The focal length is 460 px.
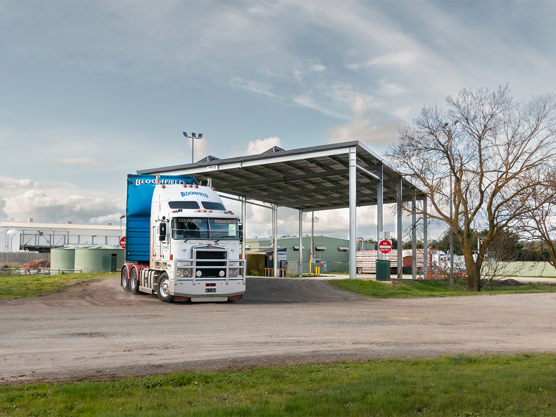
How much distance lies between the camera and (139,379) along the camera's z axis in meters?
6.45

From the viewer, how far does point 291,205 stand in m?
49.5

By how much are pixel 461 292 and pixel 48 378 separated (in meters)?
25.3

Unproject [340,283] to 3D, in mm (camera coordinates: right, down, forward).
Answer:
(3648, 4375, 27016)

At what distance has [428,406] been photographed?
5.33 m

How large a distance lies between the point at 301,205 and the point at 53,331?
3962 cm

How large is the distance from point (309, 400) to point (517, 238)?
28175 millimetres

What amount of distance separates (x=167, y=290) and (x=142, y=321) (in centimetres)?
536

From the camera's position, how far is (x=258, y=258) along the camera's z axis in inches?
1817

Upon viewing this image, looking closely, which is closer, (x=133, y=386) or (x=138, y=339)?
(x=133, y=386)

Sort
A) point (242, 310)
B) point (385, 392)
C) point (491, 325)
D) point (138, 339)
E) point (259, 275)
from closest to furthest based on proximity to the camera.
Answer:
point (385, 392) → point (138, 339) → point (491, 325) → point (242, 310) → point (259, 275)

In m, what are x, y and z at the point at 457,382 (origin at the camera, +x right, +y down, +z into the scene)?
(2.40, 2.32, 6.21)

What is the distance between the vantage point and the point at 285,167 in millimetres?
32500

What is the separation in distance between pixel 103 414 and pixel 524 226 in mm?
28542

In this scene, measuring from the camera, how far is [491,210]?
27.9 meters

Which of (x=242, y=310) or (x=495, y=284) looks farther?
(x=495, y=284)

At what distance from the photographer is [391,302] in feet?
68.6

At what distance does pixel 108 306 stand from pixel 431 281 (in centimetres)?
2395

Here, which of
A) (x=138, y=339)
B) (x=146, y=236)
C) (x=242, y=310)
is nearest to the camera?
(x=138, y=339)

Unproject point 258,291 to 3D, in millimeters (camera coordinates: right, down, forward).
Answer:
(-1012, 4274, 23891)

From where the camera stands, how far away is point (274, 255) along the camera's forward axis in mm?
44188

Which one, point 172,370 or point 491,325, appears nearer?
point 172,370

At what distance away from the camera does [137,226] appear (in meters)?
20.8
